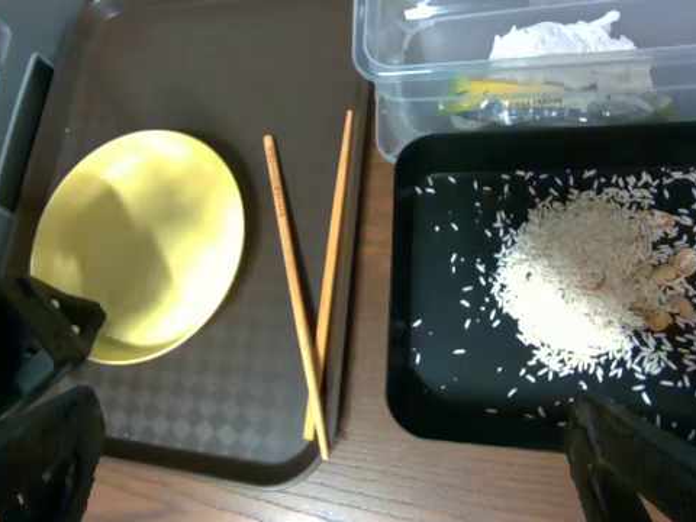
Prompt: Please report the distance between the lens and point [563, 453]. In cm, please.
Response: Roughly 26.6 cm.

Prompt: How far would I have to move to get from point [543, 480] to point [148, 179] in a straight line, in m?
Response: Roughly 0.359 m.

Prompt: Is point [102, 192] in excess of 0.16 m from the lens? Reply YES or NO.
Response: YES.

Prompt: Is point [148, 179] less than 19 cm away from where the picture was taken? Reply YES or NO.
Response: NO.

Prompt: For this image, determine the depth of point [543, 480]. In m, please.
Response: Roughly 0.277 m.

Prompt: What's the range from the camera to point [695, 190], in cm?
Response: Roughly 30.0 cm.

